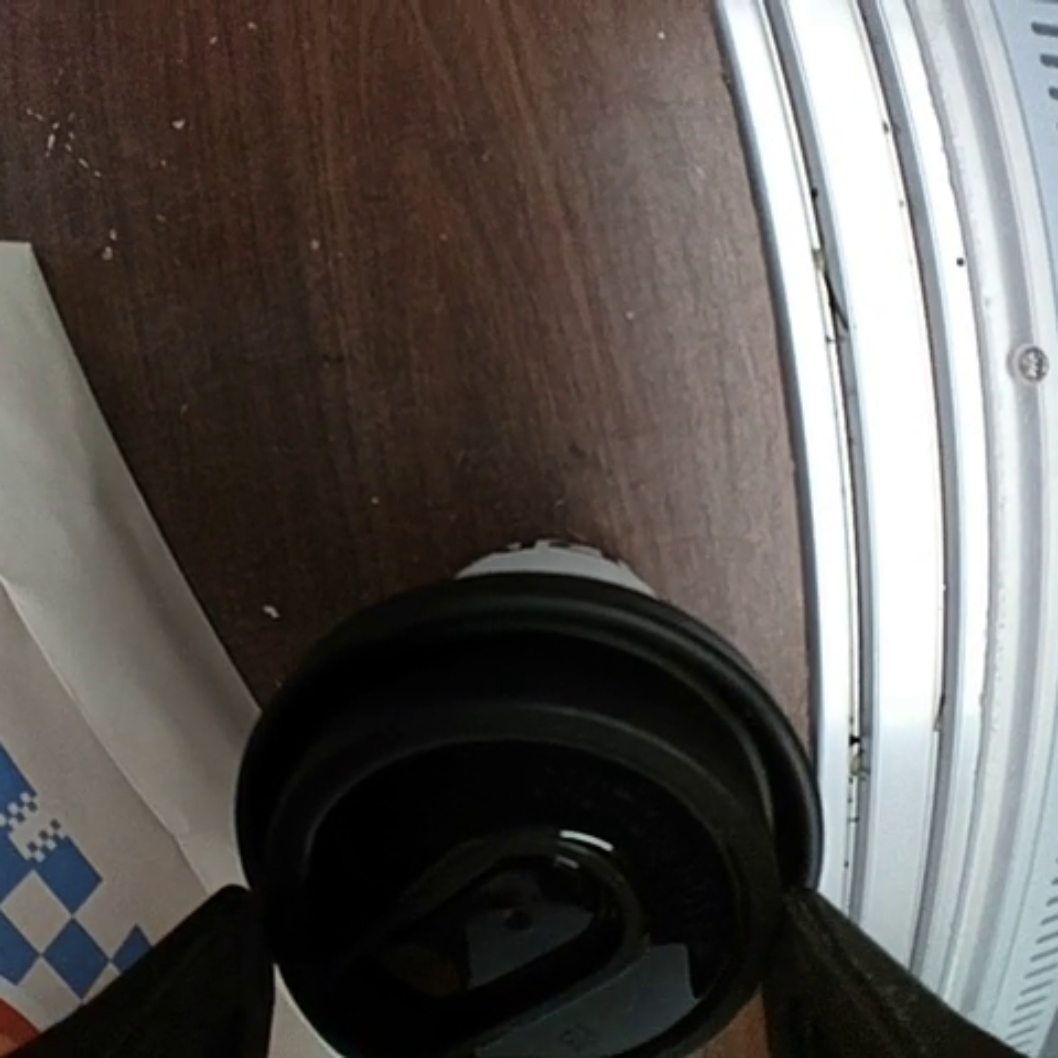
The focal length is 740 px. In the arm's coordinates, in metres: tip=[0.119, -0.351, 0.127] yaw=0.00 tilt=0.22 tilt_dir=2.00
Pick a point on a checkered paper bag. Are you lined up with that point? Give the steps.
Checkered paper bag: pixel (18, 706)
Spot straight below the gripper: (519, 935)
Error right in the image ≈ -0.104 m
Error up in the image ≈ 0.014 m
Image right, in the arm's axes = (cos(yaw), sin(yaw)) = (cos(0.00), sin(0.00)) = (1.000, 0.000)
Image up, in the arm's axes = (-sin(yaw), cos(yaw)) = (0.000, 1.000)
Move = error right · image right + error up · image up = -0.104 · (1.000, 0.000) + 0.014 · (0.000, 1.000) = (-0.104, 0.014) m
New position = tip + move = (0.119, -0.351) + (-0.104, 0.014) = (0.015, -0.337) m
Distance to move = √((-0.104)² + 0.014²) = 0.105 m
Lined up (within 0.02 m)? 0.105 ≥ 0.02, so no
